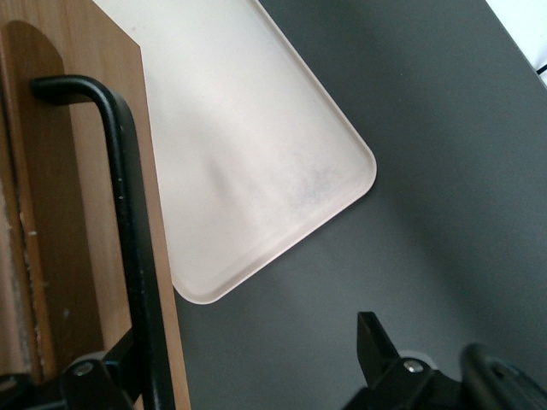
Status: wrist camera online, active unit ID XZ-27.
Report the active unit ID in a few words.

Unit ID XZ-27

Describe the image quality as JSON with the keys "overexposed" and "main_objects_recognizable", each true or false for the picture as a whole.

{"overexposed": false, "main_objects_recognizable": true}

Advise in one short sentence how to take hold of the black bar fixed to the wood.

Close the gripper around the middle of the bar, where there is a gap behind it.

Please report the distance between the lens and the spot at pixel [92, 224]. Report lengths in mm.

Maybe 144 mm.

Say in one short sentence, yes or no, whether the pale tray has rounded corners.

Yes, its visible corners are rounded.

